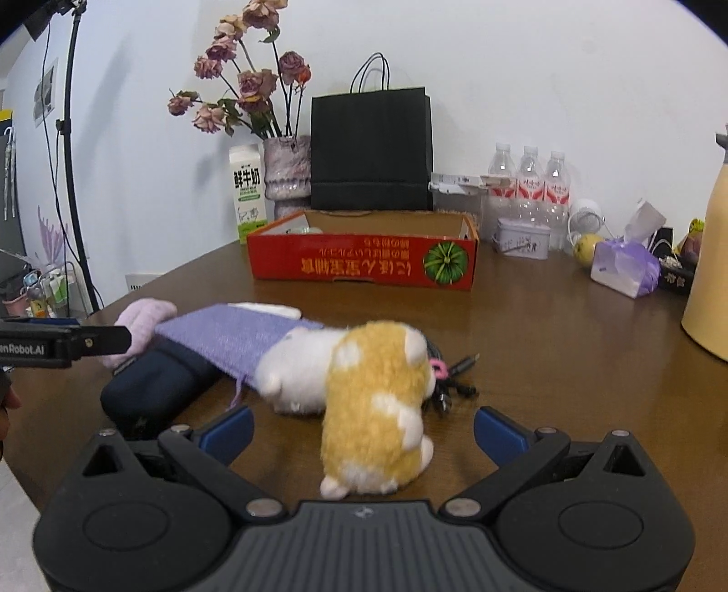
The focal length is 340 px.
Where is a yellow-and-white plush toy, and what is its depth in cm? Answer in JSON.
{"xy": [375, 445], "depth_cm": 14.9}
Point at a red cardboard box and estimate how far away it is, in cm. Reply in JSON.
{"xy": [428, 249], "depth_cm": 42.0}
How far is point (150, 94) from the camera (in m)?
0.778
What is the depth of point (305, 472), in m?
0.189
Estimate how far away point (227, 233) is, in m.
0.941
